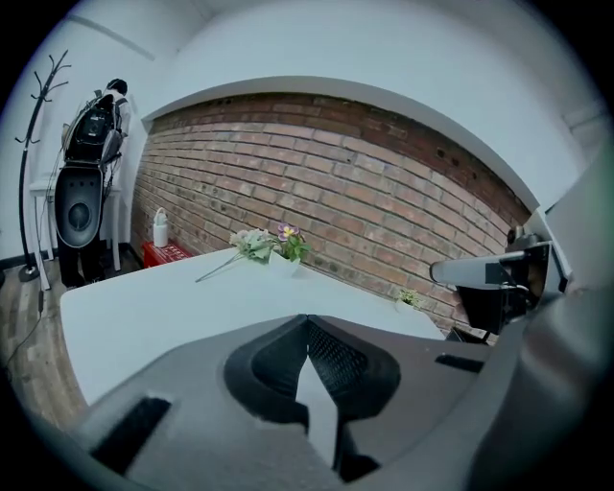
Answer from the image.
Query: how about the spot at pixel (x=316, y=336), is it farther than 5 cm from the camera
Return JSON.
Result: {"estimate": true}
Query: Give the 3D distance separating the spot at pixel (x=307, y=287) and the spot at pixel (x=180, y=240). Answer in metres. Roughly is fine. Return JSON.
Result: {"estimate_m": 0.86}
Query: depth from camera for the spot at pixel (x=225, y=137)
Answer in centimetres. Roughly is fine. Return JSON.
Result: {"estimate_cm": 59}
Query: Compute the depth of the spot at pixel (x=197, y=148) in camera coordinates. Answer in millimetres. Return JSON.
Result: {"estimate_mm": 638}
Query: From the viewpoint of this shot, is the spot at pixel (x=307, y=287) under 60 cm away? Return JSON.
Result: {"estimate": true}
